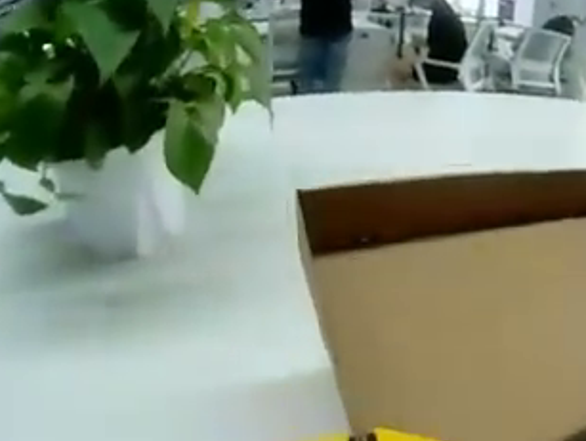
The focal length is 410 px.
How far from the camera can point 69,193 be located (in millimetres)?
338

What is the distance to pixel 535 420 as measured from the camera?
0.133 meters

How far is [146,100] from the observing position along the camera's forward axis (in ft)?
1.066

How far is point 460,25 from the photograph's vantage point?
2.339 metres

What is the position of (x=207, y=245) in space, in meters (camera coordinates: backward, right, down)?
(-0.428, -0.093, 0.025)

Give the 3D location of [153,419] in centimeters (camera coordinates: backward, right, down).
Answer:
(-25.1, -10.5, 13.6)

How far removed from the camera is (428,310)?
0.187 metres

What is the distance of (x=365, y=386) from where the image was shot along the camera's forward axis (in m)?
0.157

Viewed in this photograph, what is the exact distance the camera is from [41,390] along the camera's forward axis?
27.2 cm

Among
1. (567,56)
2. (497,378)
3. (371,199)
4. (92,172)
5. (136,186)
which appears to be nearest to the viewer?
(497,378)

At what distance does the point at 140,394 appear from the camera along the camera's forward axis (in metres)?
0.271

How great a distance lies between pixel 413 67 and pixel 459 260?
266.5cm

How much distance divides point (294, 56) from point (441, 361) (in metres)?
2.813

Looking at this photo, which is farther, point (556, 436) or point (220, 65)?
point (220, 65)

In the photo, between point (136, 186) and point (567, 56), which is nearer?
point (136, 186)

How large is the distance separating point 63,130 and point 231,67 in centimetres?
19.2

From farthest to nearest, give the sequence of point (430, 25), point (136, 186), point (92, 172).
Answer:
point (430, 25) → point (136, 186) → point (92, 172)

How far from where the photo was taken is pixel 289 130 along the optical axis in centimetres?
71.9

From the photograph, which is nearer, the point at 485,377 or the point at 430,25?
the point at 485,377

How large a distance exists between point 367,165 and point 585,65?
3266mm

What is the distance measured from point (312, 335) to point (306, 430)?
86 millimetres

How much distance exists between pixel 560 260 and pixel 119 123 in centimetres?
35.0

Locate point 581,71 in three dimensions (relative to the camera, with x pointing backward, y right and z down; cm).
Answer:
(-262.1, 236.0, -135.0)
